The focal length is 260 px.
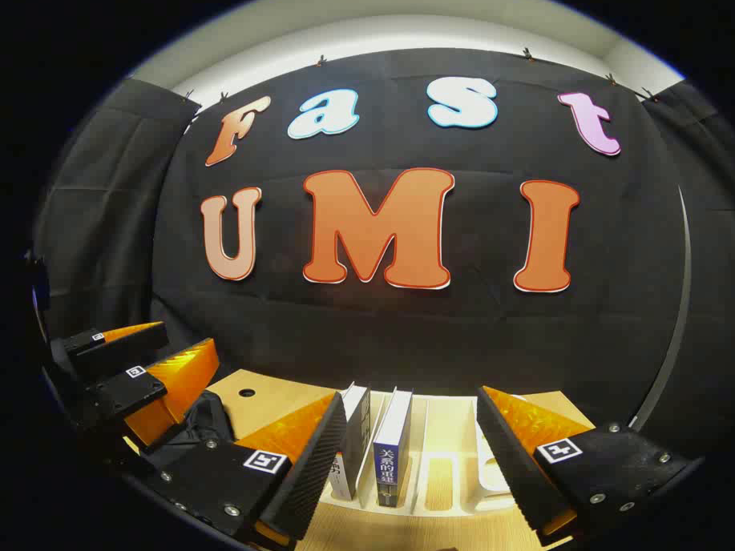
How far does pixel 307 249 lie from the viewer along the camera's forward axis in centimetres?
63.3

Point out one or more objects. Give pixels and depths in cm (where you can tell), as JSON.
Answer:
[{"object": "pale-spined book", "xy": [356, 439]}, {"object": "blue-spined book", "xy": [391, 451], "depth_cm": 22.8}, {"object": "white bookshelf rack", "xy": [446, 470], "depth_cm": 34.8}, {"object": "black schoolbag", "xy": [205, 423], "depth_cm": 41.8}, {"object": "wooden table", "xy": [269, 399], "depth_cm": 65.3}]

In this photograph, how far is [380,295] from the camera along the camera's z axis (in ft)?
1.994

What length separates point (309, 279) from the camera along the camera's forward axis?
644 millimetres

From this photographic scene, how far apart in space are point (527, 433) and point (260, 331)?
79.1 centimetres

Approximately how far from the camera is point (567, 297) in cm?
49.7

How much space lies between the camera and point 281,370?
0.767 metres

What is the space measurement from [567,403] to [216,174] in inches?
53.90

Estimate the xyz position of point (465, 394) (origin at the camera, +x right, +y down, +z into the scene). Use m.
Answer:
(0.271, 0.386, 0.625)

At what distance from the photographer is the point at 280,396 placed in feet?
2.216

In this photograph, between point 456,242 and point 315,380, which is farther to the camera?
point 315,380

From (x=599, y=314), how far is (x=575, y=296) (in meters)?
0.117

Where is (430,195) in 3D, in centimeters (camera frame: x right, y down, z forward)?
(13.3, -20.2, 53.0)

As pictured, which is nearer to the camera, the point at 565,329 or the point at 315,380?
the point at 565,329

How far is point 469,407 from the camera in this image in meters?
0.387

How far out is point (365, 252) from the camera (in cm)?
58.8

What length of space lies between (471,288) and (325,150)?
532mm
